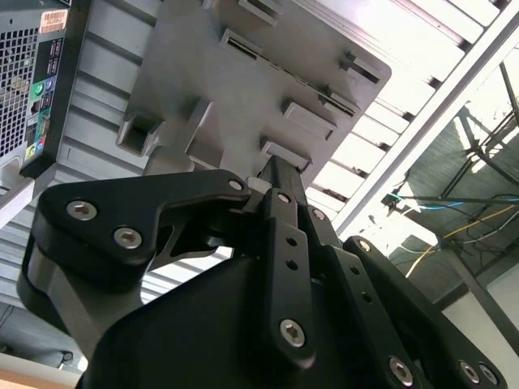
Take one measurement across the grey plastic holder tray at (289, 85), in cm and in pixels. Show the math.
True span ≈ 21.8 cm
Edge pixels: (143, 61), (363, 111)
Span in the image = √((363 - 143)² + (111 - 61)²) = 226 px
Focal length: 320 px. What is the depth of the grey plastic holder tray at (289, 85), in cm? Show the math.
Distance = focal length × true span / span in the image = 320 × 21.8 / 226 = 30.9 cm
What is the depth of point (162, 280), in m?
0.48
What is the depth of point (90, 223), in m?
0.07
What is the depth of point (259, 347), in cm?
6.2
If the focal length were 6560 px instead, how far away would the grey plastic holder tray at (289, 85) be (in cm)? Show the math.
Distance = focal length × true span / span in the image = 6560 × 21.8 / 226 = 632.8 cm
